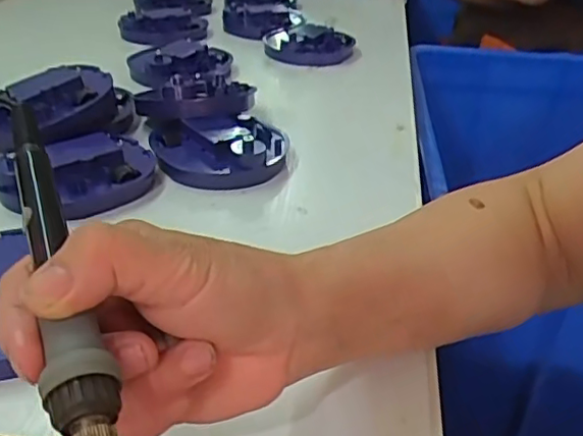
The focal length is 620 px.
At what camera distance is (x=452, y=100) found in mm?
850

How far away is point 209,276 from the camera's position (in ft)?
0.680

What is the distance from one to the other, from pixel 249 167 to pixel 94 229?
27.4cm

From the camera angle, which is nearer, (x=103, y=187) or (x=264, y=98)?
(x=103, y=187)

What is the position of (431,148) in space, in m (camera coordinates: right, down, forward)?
(0.135, -0.067, 0.597)

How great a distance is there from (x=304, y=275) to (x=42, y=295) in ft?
0.319

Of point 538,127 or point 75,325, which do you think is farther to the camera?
point 538,127

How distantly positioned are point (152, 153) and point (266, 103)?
0.157m

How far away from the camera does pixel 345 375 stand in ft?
0.996

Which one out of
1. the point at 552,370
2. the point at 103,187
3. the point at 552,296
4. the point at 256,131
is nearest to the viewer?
the point at 552,296

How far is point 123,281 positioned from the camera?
7.64 inches

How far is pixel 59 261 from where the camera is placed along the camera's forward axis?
7.45 inches

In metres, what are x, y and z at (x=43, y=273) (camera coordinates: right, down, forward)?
(-0.076, 0.017, 0.190)

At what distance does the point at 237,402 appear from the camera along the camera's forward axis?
235 mm

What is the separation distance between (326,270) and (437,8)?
1.013 metres

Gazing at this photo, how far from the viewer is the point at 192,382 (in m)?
0.214

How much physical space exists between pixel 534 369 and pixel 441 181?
0.188 meters

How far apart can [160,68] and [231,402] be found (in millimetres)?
450

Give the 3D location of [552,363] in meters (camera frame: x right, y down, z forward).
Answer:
(0.233, 0.130, 0.553)

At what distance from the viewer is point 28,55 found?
851 mm

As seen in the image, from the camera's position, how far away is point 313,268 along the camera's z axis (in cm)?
25.0

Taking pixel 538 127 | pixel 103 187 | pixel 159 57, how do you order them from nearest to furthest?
pixel 103 187 < pixel 159 57 < pixel 538 127

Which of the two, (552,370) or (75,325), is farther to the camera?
(552,370)
